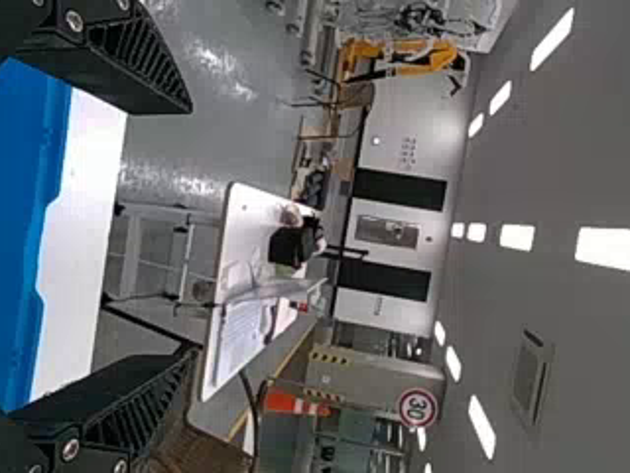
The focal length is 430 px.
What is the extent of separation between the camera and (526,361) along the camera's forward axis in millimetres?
4007

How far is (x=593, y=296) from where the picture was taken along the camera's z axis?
9.821ft

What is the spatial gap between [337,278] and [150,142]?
7636mm

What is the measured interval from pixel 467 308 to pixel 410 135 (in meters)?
4.292

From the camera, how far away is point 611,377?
260.9 centimetres

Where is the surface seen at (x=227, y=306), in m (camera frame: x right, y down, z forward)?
(-0.236, 0.192, 1.189)

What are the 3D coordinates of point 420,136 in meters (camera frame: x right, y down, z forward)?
(2.345, -2.203, 9.270)

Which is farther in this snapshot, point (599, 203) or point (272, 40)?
point (272, 40)

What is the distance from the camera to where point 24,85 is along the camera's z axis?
1.143 feet

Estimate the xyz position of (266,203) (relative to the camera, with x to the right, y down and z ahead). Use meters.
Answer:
(-0.160, -0.111, 1.470)

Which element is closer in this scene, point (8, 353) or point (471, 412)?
point (8, 353)

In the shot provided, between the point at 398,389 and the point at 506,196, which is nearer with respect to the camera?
the point at 506,196

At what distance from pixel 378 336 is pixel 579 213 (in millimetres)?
6564

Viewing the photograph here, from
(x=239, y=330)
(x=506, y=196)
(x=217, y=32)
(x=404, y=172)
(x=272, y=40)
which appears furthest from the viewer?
(x=404, y=172)

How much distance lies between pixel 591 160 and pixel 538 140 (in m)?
1.439

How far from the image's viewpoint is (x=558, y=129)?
4.170m

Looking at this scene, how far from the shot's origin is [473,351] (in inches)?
231.85

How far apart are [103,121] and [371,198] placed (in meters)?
9.019

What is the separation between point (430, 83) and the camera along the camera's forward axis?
9.230m

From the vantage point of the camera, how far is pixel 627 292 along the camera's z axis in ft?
8.500

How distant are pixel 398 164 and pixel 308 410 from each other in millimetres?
6016

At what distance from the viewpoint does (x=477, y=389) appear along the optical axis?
17.942 ft

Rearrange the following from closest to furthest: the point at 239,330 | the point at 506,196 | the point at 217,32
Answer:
1. the point at 239,330
2. the point at 217,32
3. the point at 506,196
